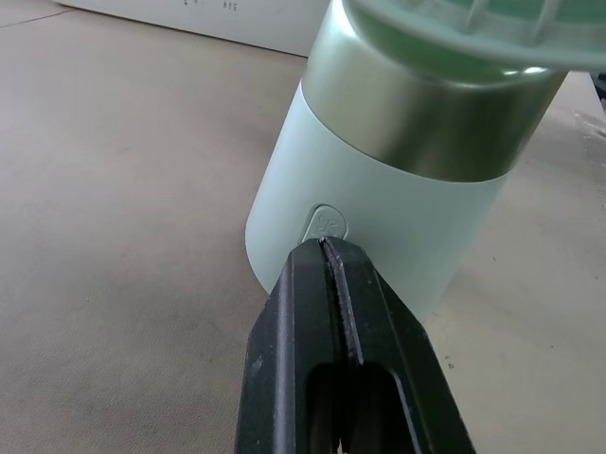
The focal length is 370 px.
The spot at pixel (56,413) is at a depth of 86 millimeters.
The distance from the camera to the spot at pixel (285,185) is 108 millimeters.
The direct distance between the spot at pixel (285,185) and the spot at pixel (248,47) works out to 190 millimeters.
As the crow flies, the spot at pixel (203,320) to the spot at pixel (56,413) is 41 millimeters.
The spot at pixel (248,47) is farther from the camera than the spot at pixel (33,436) by 175 millimeters.
The segment joining the spot at pixel (153,39) and the spot at pixel (33,436) has a length of 227 millimeters.
Along the camera's viewing axis, the spot at pixel (153,39) is 235 millimeters out.
Along the camera's viewing axis, the spot at pixel (203,320) is 111 millimeters out.
